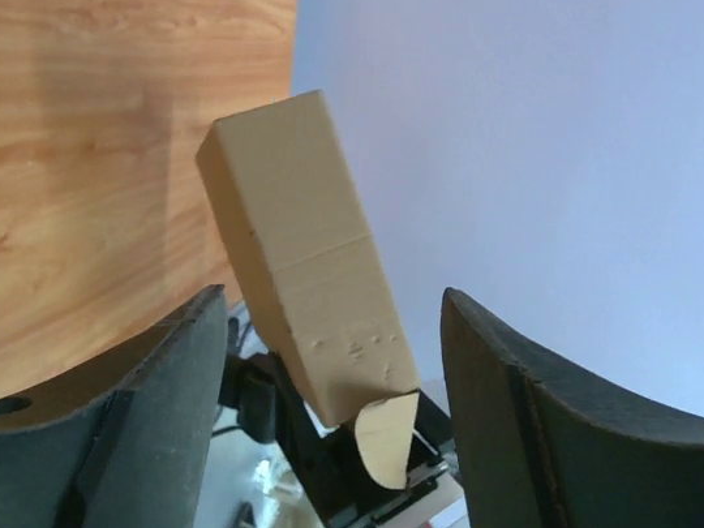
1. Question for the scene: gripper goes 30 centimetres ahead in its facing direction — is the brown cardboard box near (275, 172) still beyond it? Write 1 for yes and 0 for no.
0
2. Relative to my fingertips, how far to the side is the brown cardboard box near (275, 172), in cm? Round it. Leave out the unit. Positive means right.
-3
